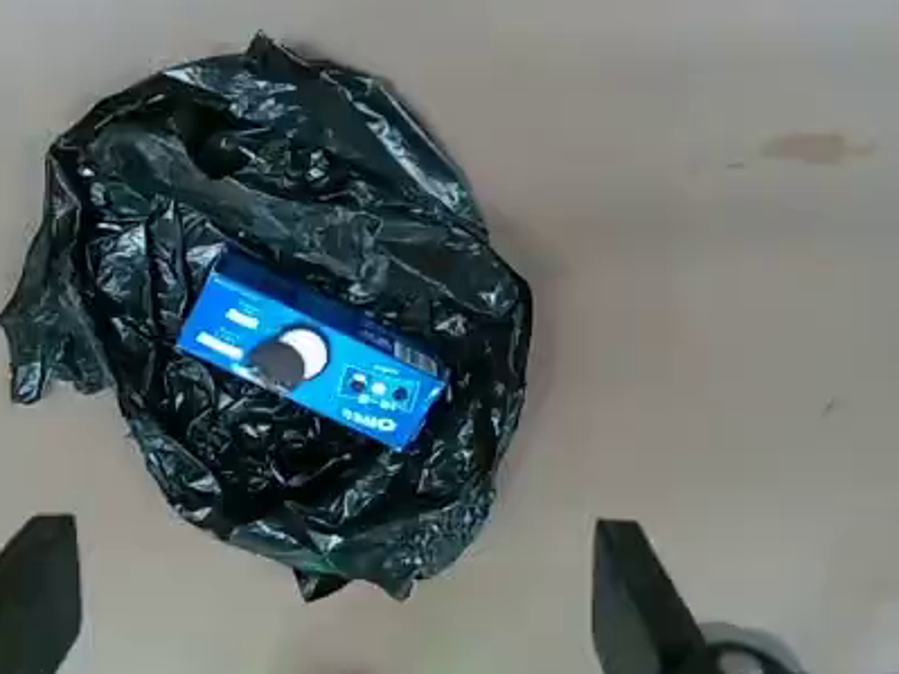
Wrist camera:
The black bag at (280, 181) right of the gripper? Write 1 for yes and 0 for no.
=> 0
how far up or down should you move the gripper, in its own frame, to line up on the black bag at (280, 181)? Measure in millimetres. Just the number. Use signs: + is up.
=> 44
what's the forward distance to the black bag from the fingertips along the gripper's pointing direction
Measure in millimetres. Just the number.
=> 372
